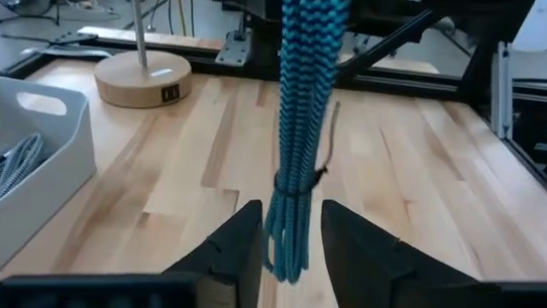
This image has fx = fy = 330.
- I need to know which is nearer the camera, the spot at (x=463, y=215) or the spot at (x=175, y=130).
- The spot at (x=463, y=215)
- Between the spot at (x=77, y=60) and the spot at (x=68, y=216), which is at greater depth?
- The spot at (x=77, y=60)
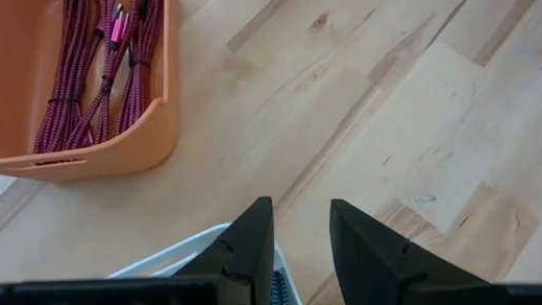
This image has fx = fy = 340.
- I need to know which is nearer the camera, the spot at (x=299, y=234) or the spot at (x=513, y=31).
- The spot at (x=299, y=234)
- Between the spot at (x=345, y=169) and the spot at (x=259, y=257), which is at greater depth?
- The spot at (x=345, y=169)
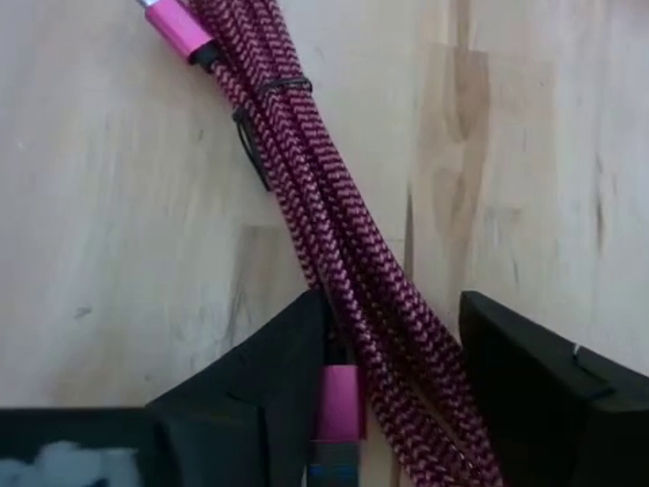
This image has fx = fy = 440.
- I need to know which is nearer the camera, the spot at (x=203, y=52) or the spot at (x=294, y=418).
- The spot at (x=294, y=418)
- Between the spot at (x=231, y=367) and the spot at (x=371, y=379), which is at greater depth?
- The spot at (x=371, y=379)
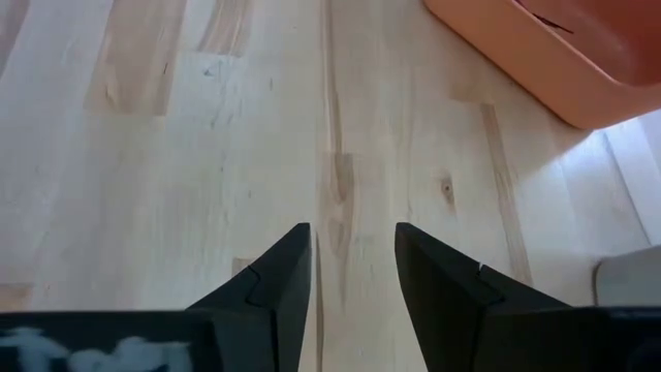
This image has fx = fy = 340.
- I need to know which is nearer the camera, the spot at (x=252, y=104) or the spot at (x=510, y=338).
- The spot at (x=510, y=338)
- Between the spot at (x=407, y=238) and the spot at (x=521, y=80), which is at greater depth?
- The spot at (x=521, y=80)
